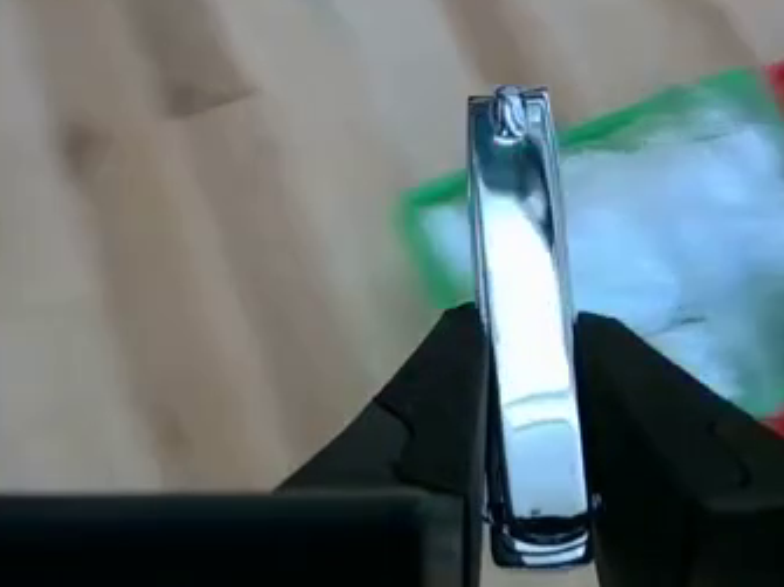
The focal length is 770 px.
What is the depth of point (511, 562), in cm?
8.5
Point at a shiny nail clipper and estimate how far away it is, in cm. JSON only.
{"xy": [537, 466], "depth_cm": 8.7}
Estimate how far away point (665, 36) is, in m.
0.366
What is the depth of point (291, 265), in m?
0.302
